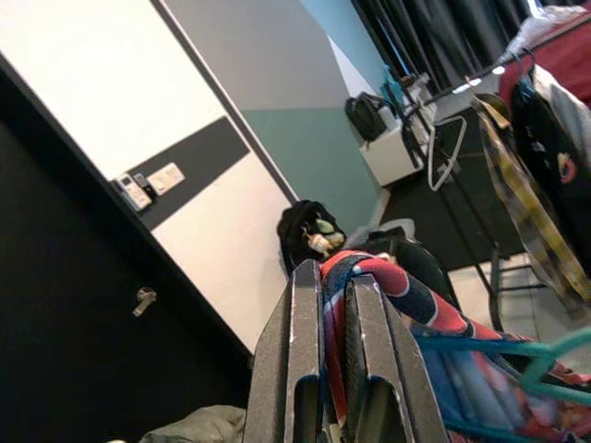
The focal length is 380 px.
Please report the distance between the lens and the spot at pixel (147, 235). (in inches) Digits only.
46.4
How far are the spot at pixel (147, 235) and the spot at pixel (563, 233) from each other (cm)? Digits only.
121.5
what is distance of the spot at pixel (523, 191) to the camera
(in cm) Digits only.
102.5
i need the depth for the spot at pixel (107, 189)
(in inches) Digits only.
44.5
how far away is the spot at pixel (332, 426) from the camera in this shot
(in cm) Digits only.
7.8
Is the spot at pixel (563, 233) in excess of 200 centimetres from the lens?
No
